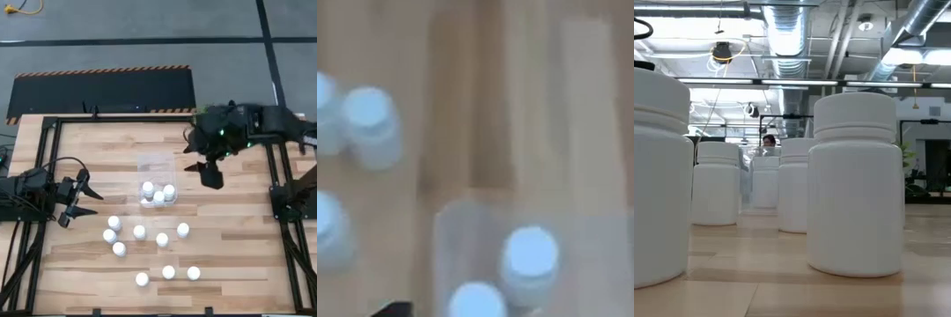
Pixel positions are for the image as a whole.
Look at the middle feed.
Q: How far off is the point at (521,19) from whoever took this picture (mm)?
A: Its depth is about 585 mm.
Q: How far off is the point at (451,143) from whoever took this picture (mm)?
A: Its depth is about 517 mm.
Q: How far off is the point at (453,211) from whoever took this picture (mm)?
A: Its depth is about 485 mm.
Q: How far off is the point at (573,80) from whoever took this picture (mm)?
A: Its depth is about 550 mm.
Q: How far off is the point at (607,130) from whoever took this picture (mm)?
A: Its depth is about 525 mm.
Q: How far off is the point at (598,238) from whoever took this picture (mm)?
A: Its depth is about 475 mm.
